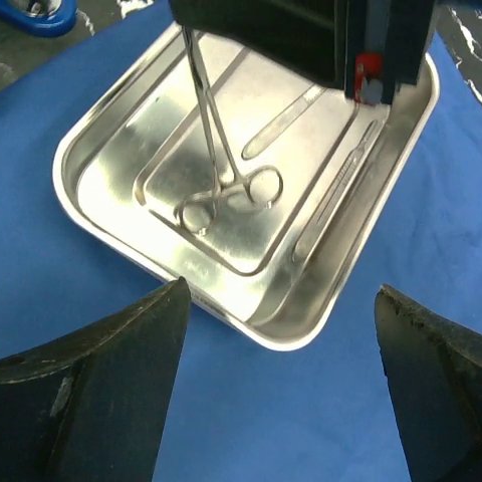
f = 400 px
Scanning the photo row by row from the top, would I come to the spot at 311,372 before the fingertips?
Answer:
Nope
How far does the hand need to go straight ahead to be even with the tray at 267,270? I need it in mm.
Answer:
70 mm
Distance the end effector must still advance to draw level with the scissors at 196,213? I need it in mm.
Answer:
86 mm
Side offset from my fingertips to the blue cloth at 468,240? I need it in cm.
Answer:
Right 16.2 cm
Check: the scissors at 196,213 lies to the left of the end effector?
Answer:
Yep
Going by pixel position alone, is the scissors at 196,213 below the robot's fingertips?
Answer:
Nope
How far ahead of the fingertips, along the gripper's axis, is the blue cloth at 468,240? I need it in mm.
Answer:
142 mm
